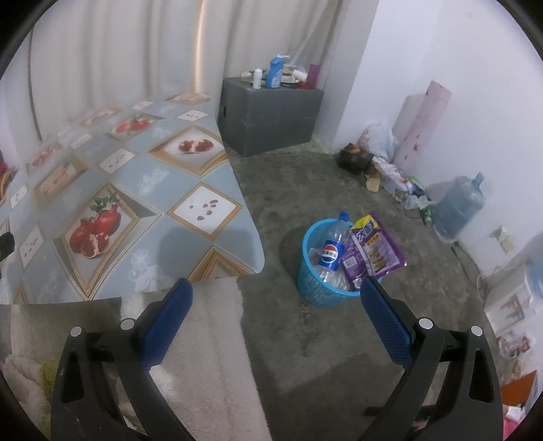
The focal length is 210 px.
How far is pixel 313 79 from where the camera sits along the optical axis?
3.209 ft

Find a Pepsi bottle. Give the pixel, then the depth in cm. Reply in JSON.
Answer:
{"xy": [331, 251], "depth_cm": 54.8}

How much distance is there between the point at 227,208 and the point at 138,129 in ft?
0.759

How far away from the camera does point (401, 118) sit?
1.224 m

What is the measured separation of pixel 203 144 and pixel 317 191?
30.63 inches

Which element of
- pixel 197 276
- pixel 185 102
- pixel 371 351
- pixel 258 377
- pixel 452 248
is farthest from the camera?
pixel 452 248

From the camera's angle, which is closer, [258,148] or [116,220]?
[116,220]

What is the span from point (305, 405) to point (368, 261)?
444mm

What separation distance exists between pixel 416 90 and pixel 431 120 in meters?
0.362

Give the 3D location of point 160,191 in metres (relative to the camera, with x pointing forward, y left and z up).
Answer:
(0.188, 0.117, 0.036)

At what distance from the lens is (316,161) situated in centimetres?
116.1

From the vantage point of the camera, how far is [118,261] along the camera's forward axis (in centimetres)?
13.3

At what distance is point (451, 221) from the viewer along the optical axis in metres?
0.931

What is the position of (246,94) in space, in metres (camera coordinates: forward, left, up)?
(0.774, 0.128, 0.572)

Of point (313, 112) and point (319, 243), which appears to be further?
point (313, 112)

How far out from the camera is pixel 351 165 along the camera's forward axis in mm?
1125

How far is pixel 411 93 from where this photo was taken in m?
1.101

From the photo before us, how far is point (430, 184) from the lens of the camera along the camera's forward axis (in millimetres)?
1143
